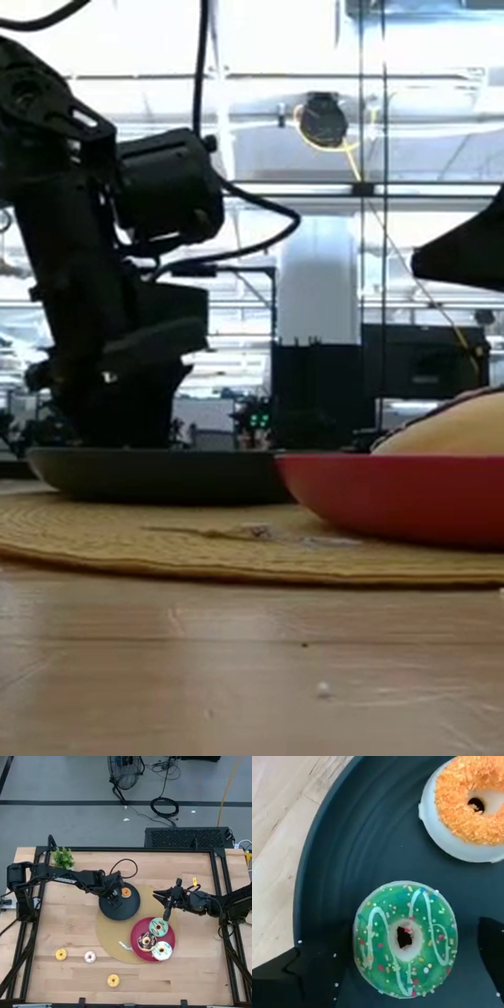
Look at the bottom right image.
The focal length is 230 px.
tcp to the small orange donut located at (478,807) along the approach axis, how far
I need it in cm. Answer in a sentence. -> In the gripper's forward direction, the gap from the tips to the small orange donut located at (478,807) measures 0.9 cm.
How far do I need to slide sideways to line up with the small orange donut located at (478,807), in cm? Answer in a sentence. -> Taken left-right from the claw, the small orange donut located at (478,807) is located 2.9 cm to the right.
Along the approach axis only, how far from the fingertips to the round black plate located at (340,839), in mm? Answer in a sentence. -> Depth-wise, along the approach, the round black plate located at (340,839) lies in front of the fingers by 5 mm.
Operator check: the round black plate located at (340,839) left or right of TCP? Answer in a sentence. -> To line up with the round black plate located at (340,839), the gripper must shift left.
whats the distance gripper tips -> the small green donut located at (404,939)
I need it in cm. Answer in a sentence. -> The gap between the jaw tips and the small green donut located at (404,939) is about 1.4 cm.
